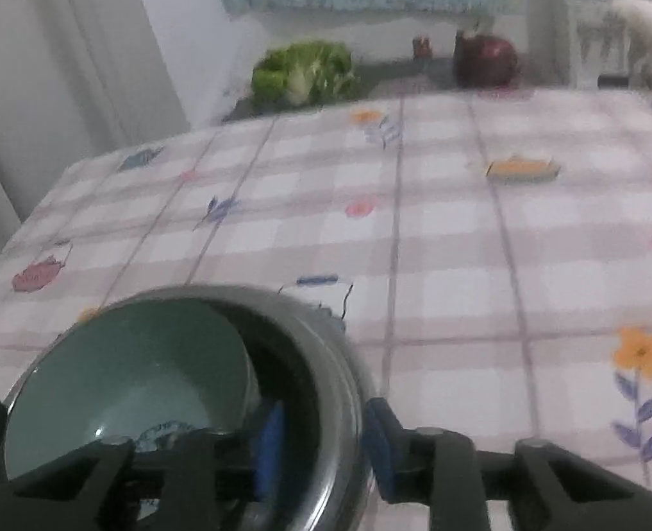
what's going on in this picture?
a gripper is over a green bowl sitting in a shiny metal one, on a checked tablecloth with printed flowers, with a leafy green vegetable and a dark red round object at the far end.
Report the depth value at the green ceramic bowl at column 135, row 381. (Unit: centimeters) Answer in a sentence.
It's 19.8 centimeters away.
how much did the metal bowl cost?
i can't tell its price from a photo.
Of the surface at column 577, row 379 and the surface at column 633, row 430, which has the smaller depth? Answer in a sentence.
That would be the surface at column 633, row 430.
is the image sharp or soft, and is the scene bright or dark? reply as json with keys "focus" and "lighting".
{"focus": "soft", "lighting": "bright"}
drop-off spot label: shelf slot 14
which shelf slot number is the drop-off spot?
slot 14
